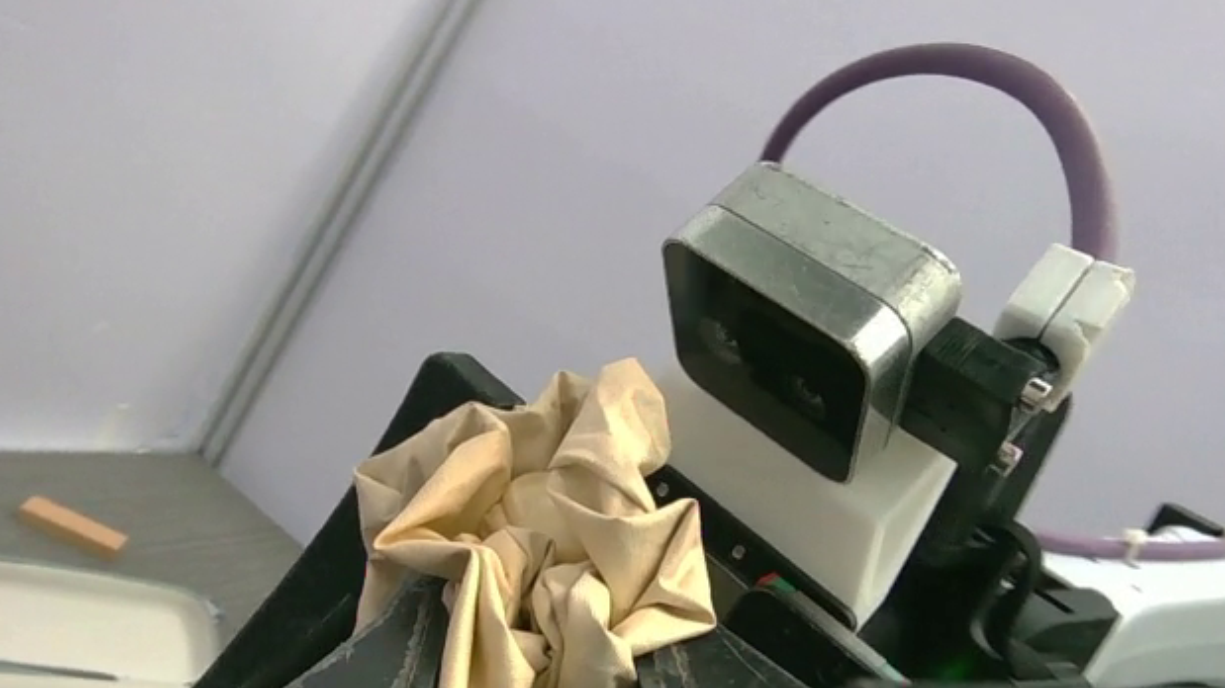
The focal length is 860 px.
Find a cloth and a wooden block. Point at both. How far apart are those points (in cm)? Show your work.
Cloth: pixel (507, 505), depth: about 11.9 cm
Wooden block: pixel (40, 515), depth: about 65.3 cm
Gap in the image plane: about 40.3 cm
Depth gap = 65.3 - 11.9 = 53.4 cm
Straight-line distance = sqrt(gap in the image plane^2 + depth gap^2) = sqrt(40.3^2 + 53.4^2) = 66.9 cm
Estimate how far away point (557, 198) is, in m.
0.849
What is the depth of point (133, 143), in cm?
68.5
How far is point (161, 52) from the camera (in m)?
0.659
